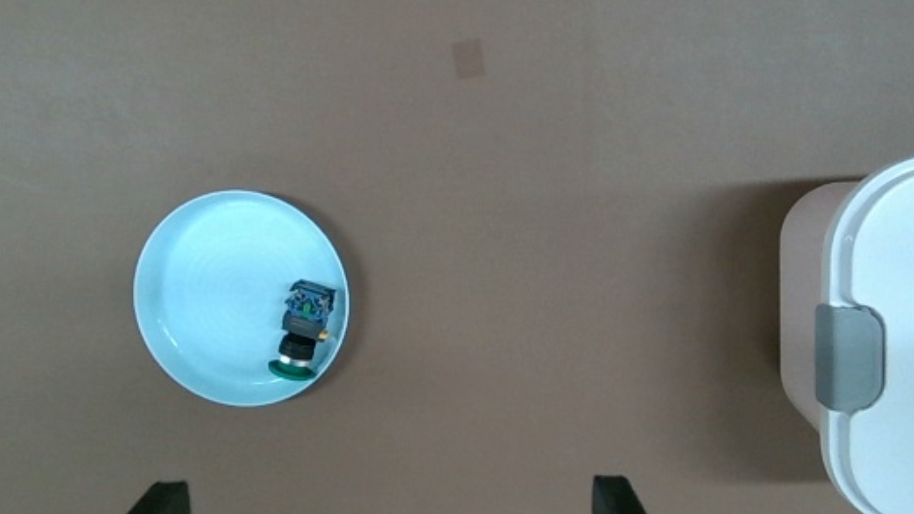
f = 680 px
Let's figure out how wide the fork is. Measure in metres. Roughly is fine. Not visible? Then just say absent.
absent

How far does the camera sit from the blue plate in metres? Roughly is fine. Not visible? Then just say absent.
0.59

